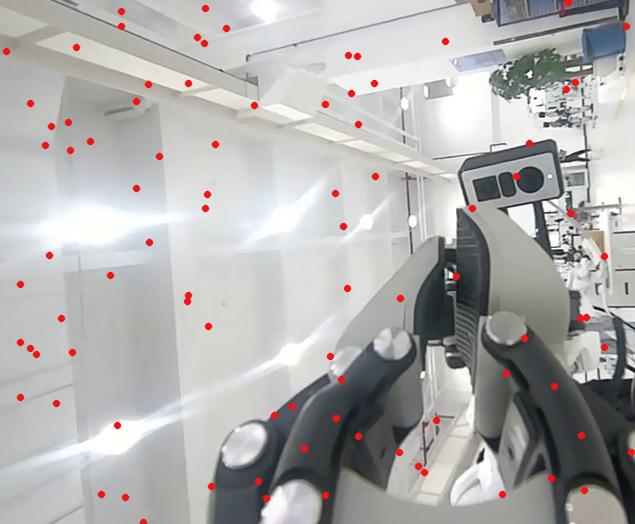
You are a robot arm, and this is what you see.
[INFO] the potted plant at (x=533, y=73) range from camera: 4.6 m
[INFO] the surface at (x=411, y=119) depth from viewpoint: 7.2 m
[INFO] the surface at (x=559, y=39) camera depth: 4.1 m
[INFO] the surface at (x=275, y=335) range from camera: 5.4 m
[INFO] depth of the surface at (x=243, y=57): 5.5 m
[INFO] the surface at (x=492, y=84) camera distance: 5.2 m
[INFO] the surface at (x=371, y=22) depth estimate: 5.1 m
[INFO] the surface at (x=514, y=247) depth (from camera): 0.1 m
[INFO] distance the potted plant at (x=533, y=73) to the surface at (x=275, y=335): 4.8 m
